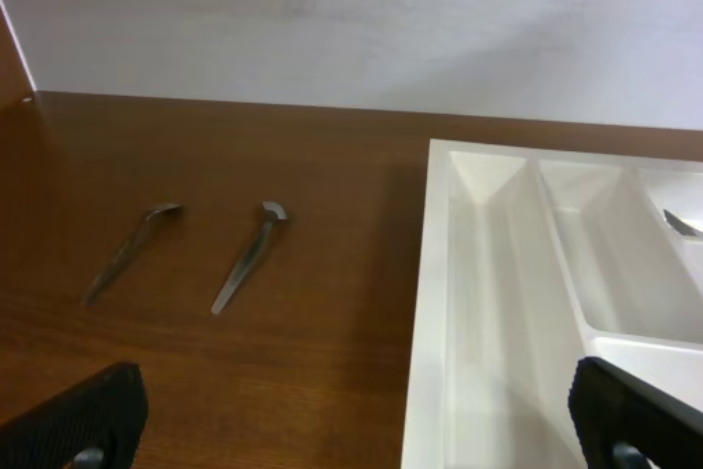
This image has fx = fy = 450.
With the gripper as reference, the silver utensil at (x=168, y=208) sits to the left.
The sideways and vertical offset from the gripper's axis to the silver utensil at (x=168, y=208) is 18.1 cm to the left and 9.9 cm down.
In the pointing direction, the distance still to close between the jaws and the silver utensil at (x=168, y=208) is 31.0 cm.
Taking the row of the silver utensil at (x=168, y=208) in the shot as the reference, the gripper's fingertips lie below it.
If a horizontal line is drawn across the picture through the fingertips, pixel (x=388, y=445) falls below it.
